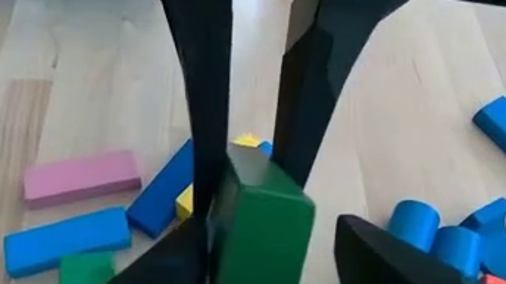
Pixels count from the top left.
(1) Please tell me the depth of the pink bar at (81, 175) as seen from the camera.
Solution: I'd estimate 32.3 cm.
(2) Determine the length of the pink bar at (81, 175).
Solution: It's 7.7 cm long.
